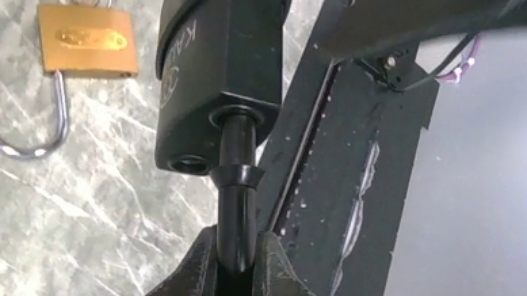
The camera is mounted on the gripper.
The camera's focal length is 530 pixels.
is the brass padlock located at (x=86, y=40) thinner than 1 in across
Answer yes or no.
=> no
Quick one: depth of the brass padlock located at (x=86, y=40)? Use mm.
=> about 378 mm
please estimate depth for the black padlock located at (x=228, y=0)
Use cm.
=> about 12.4 cm
